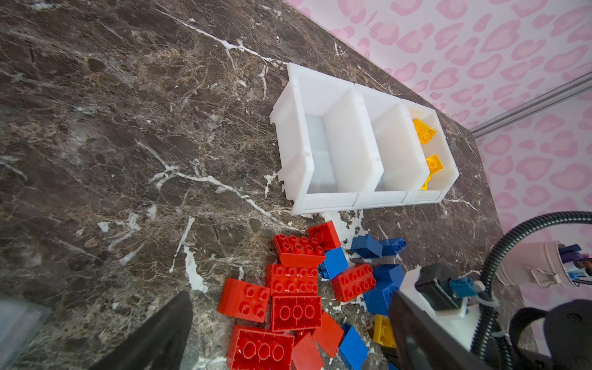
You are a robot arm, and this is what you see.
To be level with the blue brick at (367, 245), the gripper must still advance 16.9 centimeters.
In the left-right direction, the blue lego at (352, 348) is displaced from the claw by 7.9 centimeters right.
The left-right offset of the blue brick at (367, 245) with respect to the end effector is 11.3 centimeters right.
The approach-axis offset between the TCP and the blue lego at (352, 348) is 8.2 centimeters.
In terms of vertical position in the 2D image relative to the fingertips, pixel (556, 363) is further down.
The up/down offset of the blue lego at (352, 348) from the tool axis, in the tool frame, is 20.2 centimeters down.
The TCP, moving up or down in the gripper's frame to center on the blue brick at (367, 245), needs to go 12.3 centimeters down.
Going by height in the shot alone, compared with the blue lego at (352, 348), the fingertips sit higher.
